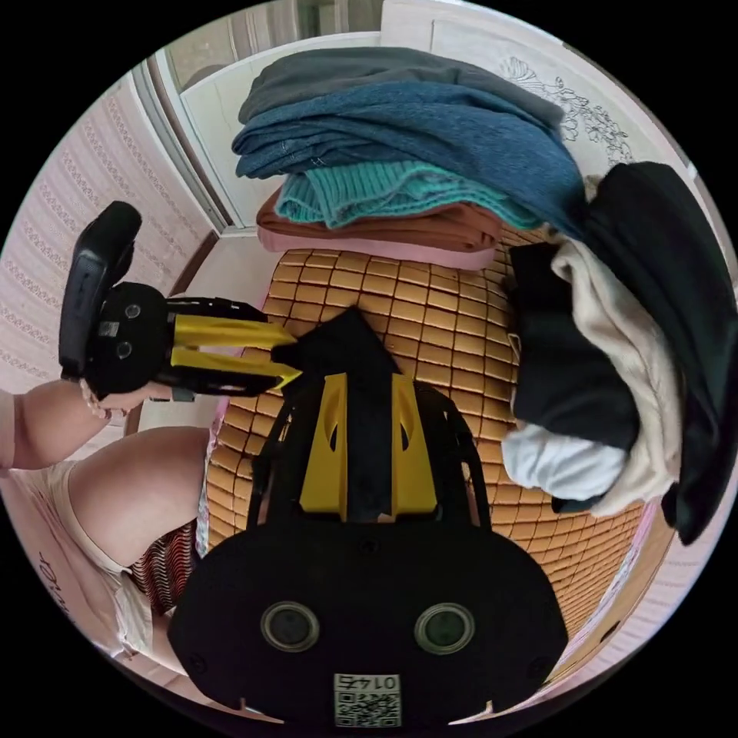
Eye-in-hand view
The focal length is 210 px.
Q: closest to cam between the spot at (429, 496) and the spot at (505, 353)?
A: the spot at (429, 496)
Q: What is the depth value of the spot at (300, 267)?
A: 24.6 cm
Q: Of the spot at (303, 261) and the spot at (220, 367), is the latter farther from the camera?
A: no
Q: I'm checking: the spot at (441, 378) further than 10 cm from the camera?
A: yes
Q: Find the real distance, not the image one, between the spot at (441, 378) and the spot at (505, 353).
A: 9.2 cm
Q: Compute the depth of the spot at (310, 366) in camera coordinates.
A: 22.2 cm
